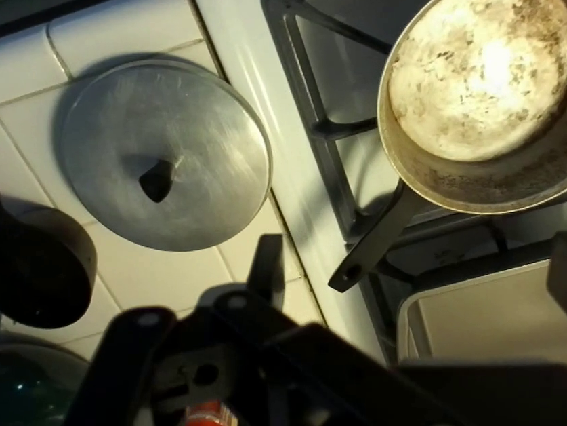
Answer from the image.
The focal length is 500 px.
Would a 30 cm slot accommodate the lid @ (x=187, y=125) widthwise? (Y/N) Y
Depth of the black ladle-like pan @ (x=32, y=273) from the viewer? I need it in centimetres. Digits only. 40.6
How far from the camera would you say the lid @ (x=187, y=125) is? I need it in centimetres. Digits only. 36.0
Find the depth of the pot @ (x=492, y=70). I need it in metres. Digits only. 0.350
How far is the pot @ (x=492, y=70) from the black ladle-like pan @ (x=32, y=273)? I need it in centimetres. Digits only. 39.2
